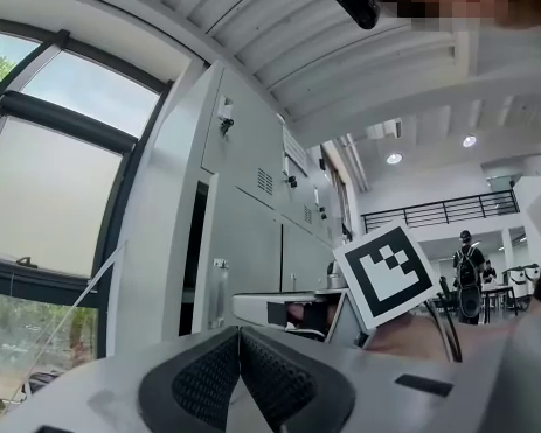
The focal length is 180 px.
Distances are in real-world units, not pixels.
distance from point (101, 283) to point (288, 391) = 894 mm
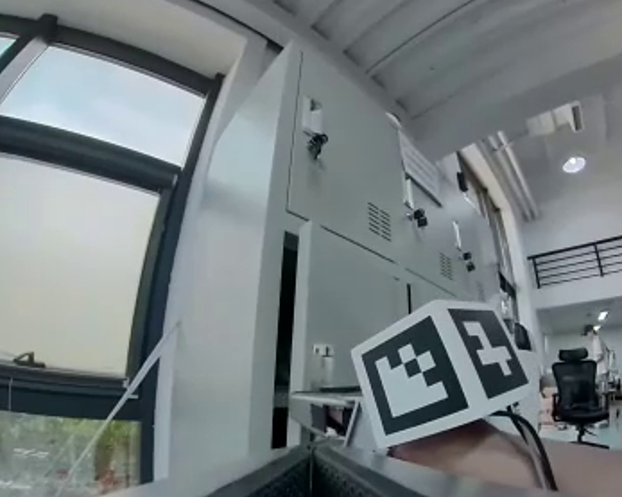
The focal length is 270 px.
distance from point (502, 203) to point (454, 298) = 6097 mm
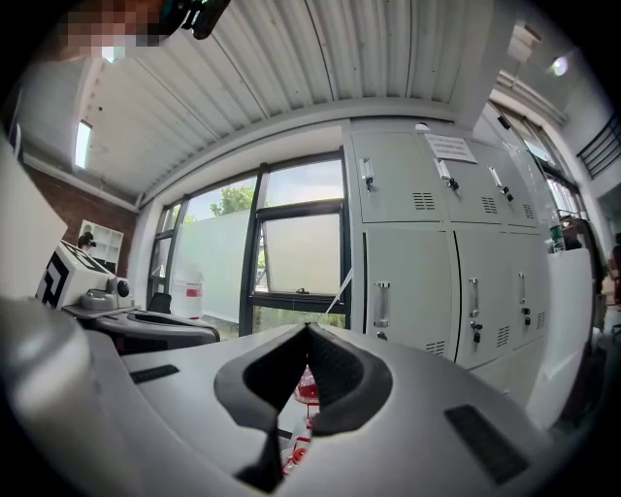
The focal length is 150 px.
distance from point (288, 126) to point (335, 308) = 1744 mm
